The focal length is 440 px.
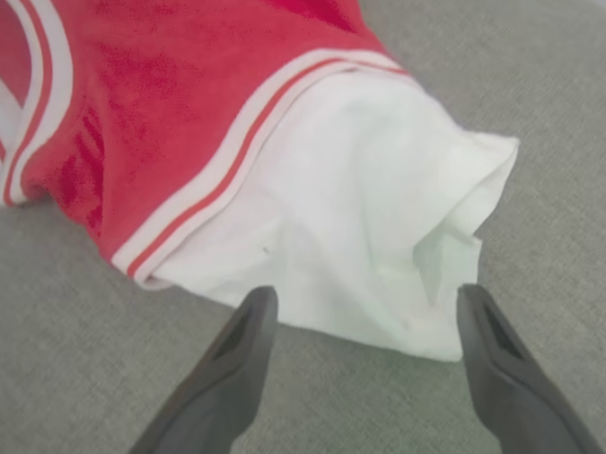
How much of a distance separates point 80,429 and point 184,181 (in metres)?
0.101

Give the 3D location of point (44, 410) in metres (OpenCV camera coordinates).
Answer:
(-0.097, 0.069, 0.178)

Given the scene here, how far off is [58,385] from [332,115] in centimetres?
14.6

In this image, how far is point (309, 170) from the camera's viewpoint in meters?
0.157

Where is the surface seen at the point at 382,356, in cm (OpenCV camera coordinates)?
(3.2, 5.3, 17.8)

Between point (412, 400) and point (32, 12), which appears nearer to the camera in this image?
point (412, 400)

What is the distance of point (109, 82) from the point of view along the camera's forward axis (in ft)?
0.640

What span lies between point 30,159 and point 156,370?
0.321 ft

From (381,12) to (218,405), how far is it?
230 millimetres

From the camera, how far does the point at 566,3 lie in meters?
0.263

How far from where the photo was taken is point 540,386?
72 mm

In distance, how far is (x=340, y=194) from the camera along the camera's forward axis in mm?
155

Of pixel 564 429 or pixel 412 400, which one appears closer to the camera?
pixel 564 429

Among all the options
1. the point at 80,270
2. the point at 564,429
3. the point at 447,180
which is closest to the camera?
the point at 564,429

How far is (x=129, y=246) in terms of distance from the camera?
0.167 m

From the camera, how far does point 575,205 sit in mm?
203

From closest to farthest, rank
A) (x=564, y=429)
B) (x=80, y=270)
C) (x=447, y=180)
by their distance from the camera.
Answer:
1. (x=564, y=429)
2. (x=447, y=180)
3. (x=80, y=270)

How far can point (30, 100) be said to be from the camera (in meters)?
0.198

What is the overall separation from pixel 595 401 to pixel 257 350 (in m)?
0.163

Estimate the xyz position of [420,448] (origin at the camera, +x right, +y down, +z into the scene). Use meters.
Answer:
(0.046, 0.086, 0.169)

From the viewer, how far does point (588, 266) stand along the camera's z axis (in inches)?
7.55

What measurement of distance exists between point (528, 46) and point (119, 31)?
0.215 m
